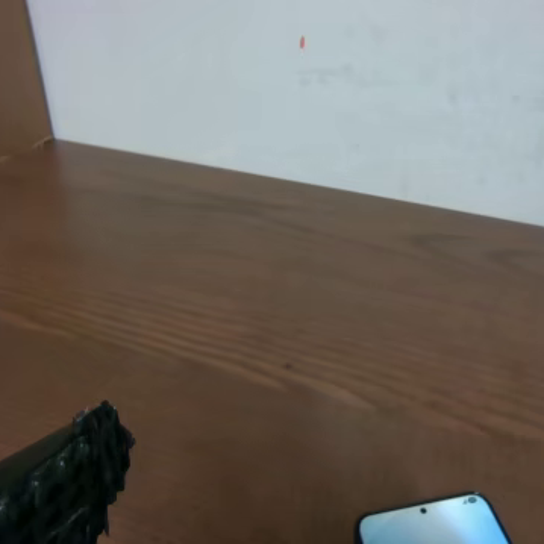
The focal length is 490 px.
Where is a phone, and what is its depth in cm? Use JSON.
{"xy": [450, 520], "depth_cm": 24.8}
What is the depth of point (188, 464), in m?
0.272
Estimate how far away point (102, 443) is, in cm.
9.3
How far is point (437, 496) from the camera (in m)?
0.271
